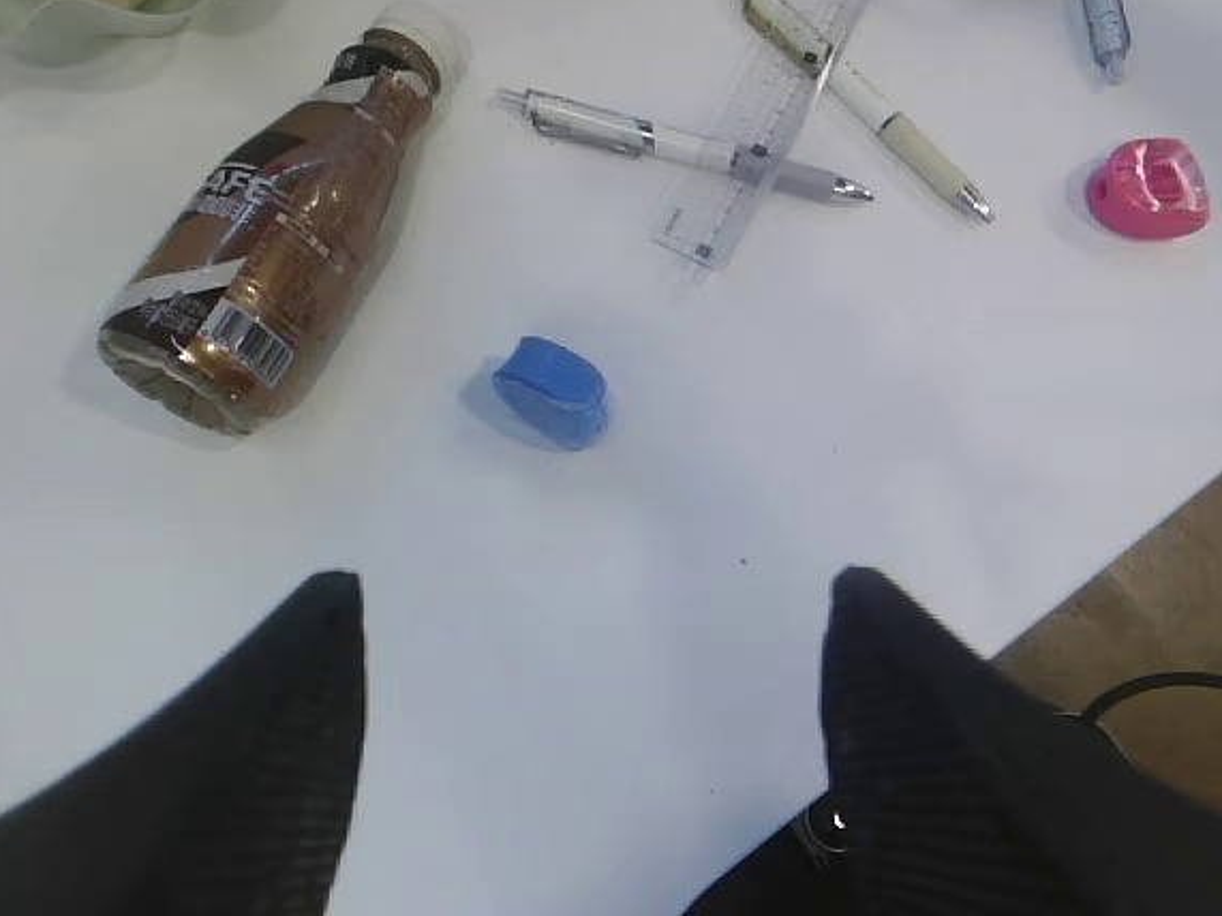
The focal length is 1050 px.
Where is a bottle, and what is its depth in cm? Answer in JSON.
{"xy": [223, 328], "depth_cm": 30.9}
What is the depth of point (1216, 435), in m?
0.381
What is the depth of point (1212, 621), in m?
1.113
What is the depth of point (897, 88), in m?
0.428
